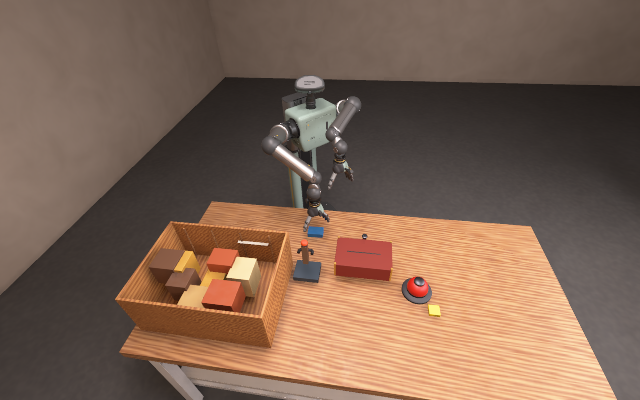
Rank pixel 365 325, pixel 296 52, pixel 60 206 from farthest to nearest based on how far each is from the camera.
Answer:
pixel 296 52
pixel 60 206
pixel 365 325

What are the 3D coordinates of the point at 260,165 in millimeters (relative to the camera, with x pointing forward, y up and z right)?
(3765, 419, -723)

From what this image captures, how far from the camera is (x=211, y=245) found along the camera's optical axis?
165.3 centimetres

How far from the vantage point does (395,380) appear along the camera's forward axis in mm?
1233

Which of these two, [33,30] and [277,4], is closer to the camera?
[33,30]

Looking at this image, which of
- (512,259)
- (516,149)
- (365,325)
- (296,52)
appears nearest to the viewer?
(365,325)

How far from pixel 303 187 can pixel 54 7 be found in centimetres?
276.8

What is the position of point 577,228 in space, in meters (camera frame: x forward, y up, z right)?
(2.836, -0.261, 2.358)

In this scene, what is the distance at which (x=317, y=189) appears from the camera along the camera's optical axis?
1.592 m

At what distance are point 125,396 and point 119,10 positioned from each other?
382.1 centimetres

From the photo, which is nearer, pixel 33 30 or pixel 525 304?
pixel 525 304

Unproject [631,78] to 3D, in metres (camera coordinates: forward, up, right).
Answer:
(5.094, 1.998, 5.124)

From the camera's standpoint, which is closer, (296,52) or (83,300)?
(83,300)

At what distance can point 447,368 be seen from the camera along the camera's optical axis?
1.260m

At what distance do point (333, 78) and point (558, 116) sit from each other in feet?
11.871

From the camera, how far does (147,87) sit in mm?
3989

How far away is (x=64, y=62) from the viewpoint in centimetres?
288.7

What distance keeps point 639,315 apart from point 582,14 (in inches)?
183.25

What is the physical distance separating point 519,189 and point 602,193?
0.801m

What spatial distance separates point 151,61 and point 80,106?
4.268 ft

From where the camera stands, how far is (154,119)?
416.4 cm

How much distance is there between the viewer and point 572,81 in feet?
17.229

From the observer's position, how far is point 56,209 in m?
2.913
